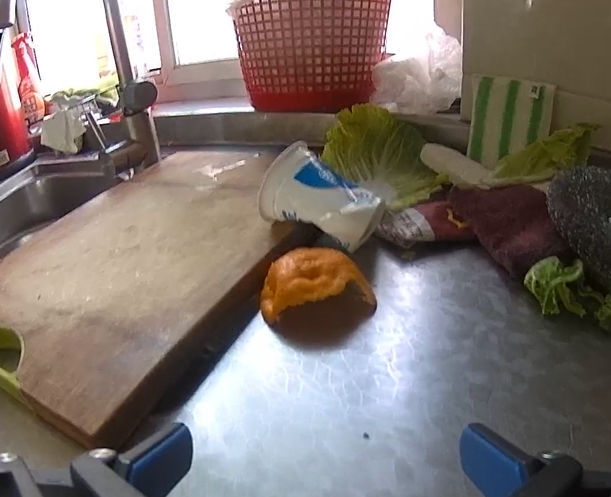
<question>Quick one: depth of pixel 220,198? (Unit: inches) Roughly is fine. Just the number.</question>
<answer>15</answer>
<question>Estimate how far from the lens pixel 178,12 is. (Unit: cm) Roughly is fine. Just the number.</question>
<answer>69</answer>
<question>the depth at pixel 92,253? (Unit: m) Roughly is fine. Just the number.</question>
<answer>0.33</answer>
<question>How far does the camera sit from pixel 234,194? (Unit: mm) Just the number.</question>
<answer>398</answer>
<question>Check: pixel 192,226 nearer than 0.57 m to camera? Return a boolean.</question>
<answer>true</answer>
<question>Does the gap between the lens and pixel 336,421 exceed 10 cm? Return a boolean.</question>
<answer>true</answer>
